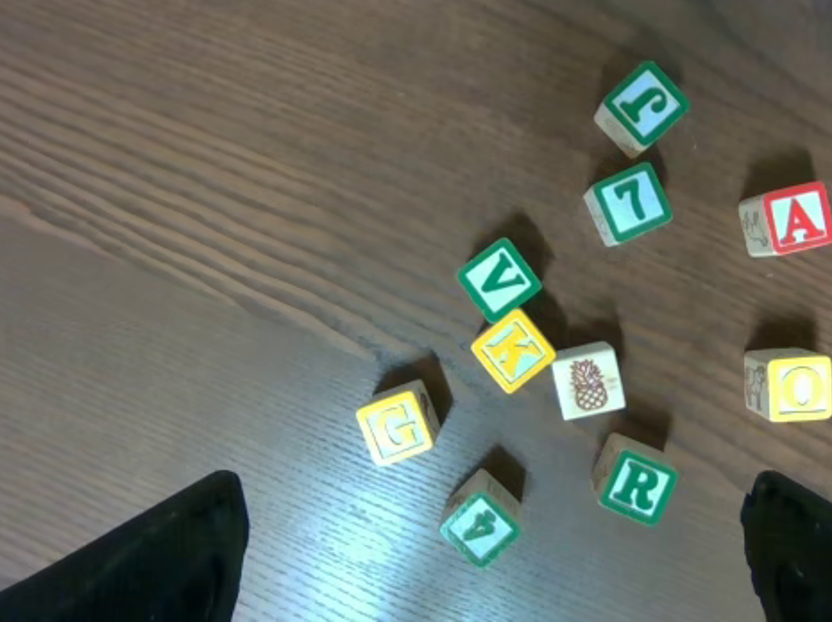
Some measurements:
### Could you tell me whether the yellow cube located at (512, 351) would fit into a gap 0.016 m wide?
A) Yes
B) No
B

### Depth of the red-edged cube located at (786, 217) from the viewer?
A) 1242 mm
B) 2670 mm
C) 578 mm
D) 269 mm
D

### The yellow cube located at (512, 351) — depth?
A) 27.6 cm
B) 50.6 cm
A

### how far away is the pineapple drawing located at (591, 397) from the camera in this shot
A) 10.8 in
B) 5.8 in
A

